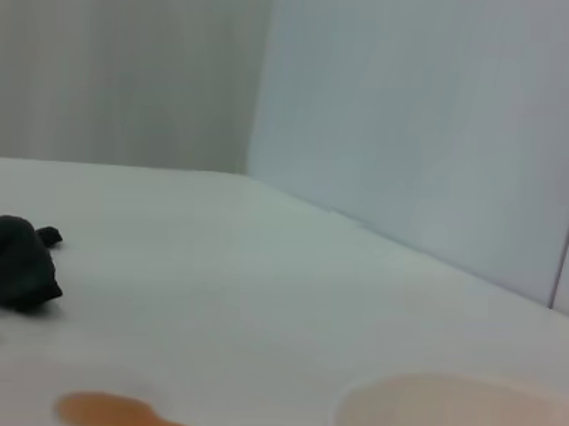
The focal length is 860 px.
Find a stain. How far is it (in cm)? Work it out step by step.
Position in the image: (89, 412)
Edges: (55, 408), (173, 422)
Size in the image = sqrt((173 - 55)**2 + (422 - 408)**2) = 119 px
Physical size ~ 4.6 cm
Depth = focal length * physical size / size in the image = 860 * 4.6 / 119 = 33.2 cm
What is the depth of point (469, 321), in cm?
54.0
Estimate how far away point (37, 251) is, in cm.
41.4
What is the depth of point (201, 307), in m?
0.481
